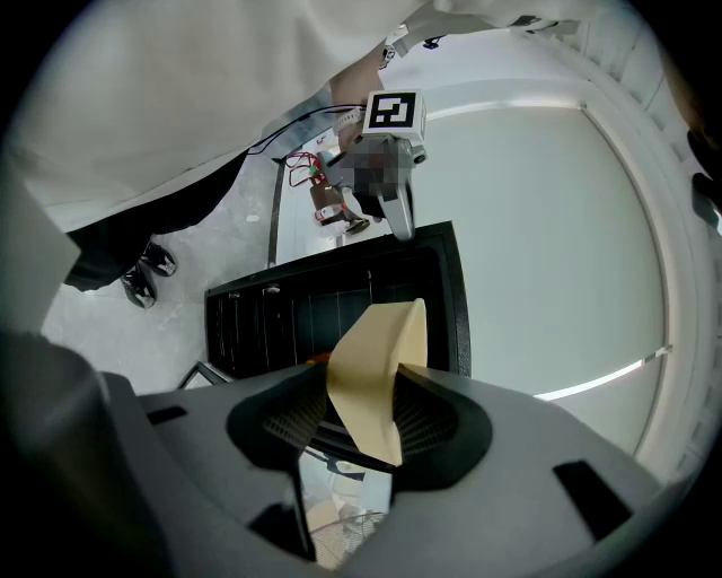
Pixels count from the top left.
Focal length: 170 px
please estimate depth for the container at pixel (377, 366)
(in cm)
Roughly 9.1 centimeters
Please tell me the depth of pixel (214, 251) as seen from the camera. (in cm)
Roughly 76.7 centimeters
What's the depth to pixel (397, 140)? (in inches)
Roughly 7.0 inches
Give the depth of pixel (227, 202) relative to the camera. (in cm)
Roughly 83.3 centimeters
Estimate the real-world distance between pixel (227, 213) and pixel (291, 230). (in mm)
Roughly 421 millimeters
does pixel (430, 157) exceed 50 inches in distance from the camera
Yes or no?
No
